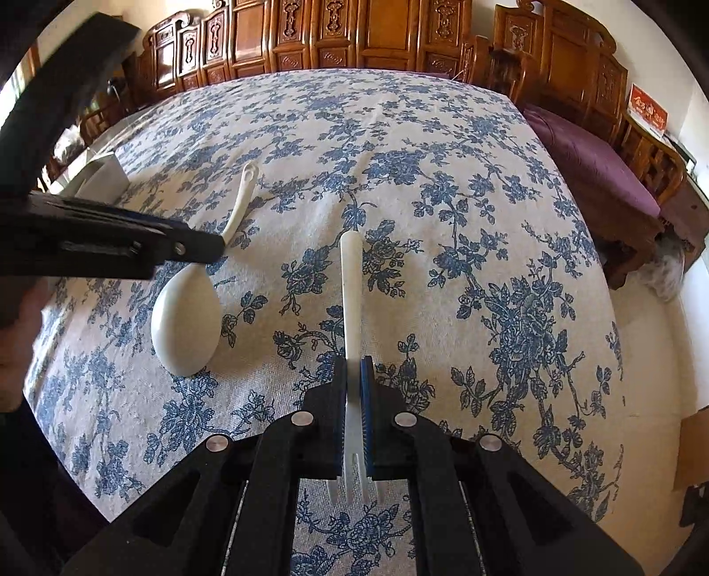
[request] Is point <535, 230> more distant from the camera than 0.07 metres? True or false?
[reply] True
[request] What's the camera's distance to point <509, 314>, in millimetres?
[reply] 143 millimetres
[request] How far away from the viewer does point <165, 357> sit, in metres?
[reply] 0.117 metres
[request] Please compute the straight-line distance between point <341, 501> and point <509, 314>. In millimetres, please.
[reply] 135 millimetres
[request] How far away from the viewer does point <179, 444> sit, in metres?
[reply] 0.108 metres
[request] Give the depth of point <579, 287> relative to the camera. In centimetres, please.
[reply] 15.1 centimetres
